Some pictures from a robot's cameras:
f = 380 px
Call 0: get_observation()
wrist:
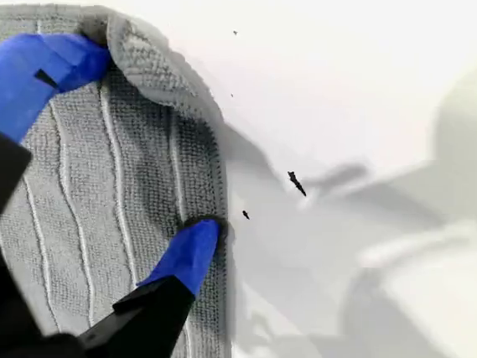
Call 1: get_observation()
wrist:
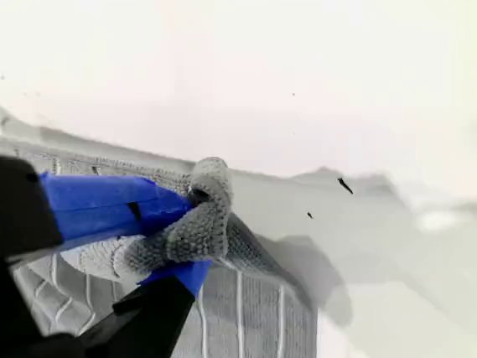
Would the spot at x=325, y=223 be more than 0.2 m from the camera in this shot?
Nope.

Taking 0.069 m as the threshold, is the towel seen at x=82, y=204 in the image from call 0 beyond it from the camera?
Yep.

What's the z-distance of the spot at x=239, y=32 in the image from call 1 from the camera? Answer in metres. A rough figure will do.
~0.15 m.

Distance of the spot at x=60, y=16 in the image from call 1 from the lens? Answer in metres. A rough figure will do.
~0.20 m.

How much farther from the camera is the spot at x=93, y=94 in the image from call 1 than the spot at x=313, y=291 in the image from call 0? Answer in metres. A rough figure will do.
0.07 m.

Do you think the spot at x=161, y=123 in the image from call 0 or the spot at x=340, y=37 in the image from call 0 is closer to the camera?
The spot at x=340, y=37 in the image from call 0.

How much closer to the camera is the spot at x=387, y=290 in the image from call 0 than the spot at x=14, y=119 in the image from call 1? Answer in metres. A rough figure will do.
0.11 m.

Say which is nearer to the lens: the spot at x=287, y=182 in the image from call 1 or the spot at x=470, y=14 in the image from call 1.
The spot at x=470, y=14 in the image from call 1.

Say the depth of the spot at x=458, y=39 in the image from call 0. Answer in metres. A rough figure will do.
~0.09 m.

